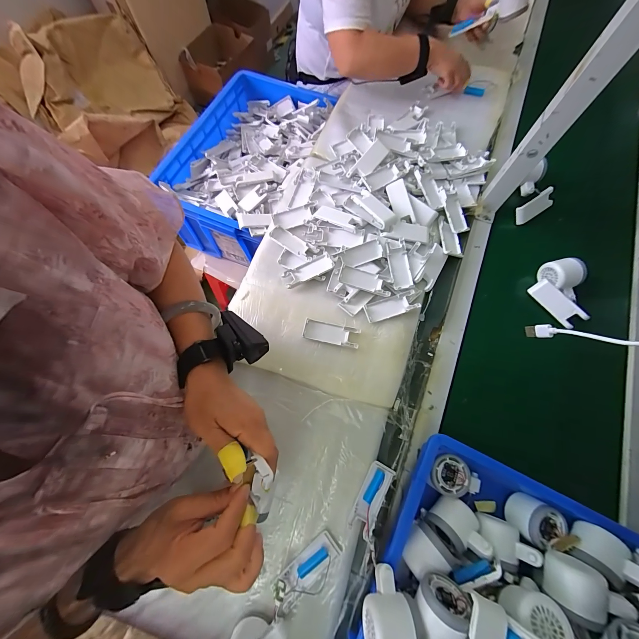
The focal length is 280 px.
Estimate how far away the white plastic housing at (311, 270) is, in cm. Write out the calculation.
Edge pixels: (284, 283), (332, 259)
Actual span ≈ 10.7 cm
Span in pixels = √((332 − 284)² + (283 − 259)²) = 54 px
Depth = focal length × actual span / span in pixels = 280 × 10.7 / 54 = 55.5 cm
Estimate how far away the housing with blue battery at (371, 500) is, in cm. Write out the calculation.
Edge pixels: (389, 468), (363, 538)
Actual span ≈ 11.8 cm
Span in pixels = √((389 − 363)² + (538 − 468)²) = 75 px
Depth = focal length × actual span / span in pixels = 280 × 11.8 / 75 = 44.1 cm
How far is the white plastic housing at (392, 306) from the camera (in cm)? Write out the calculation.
Edge pixels: (367, 320), (420, 302)
Actual span ≈ 10.7 cm
Span in pixels = √((420 − 367)² + (320 − 302)²) = 56 px
Depth = focal length × actual span / span in pixels = 280 × 10.7 / 56 = 53.5 cm
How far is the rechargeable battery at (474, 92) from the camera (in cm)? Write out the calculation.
Edge pixels: (464, 89), (484, 93)
Actual span ≈ 5.5 cm
Span in pixels = √((484 − 464)² + (93 − 89)²) = 20 px
Depth = focal length × actual span / span in pixels = 280 × 5.5 / 20 = 77.0 cm
